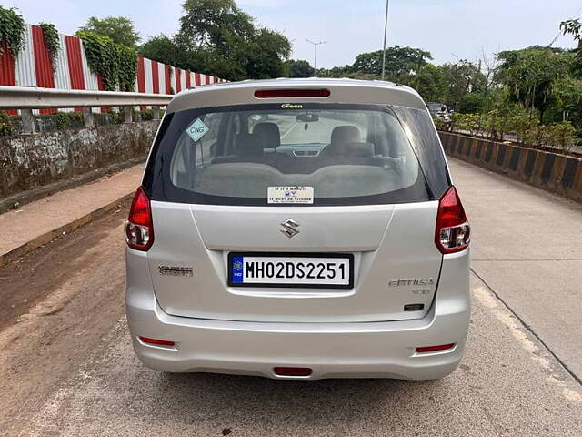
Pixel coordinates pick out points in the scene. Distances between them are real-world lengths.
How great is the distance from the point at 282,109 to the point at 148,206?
2.59ft

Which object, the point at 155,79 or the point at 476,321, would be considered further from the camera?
the point at 155,79

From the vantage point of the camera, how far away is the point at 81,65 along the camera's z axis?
490 inches

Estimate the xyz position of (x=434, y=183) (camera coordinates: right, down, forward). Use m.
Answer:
(0.68, -0.17, 2.41)

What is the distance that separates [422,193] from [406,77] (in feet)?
189

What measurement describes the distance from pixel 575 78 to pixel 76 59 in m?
12.5

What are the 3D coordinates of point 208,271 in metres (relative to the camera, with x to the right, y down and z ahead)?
(-0.38, 0.25, 2.34)

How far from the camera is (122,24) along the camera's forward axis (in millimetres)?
69750

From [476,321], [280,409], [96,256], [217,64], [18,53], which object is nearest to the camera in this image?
[280,409]

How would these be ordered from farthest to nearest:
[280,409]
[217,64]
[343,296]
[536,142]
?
[217,64]
[536,142]
[280,409]
[343,296]

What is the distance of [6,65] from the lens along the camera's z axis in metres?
9.45

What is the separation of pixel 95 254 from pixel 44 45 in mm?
7395

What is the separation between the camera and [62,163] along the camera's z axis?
7902 millimetres

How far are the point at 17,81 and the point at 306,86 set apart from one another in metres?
9.38

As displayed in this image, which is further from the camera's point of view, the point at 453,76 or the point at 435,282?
the point at 453,76

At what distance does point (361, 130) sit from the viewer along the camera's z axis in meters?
2.57

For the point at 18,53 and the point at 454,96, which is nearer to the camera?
the point at 18,53

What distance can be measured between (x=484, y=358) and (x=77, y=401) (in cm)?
245

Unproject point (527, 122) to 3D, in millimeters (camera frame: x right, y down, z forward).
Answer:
(5956, -2412, 12750)

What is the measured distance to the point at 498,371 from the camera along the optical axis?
3.09 m

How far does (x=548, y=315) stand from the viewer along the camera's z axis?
3.91 metres

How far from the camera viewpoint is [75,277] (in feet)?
15.3

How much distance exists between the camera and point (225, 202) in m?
2.34
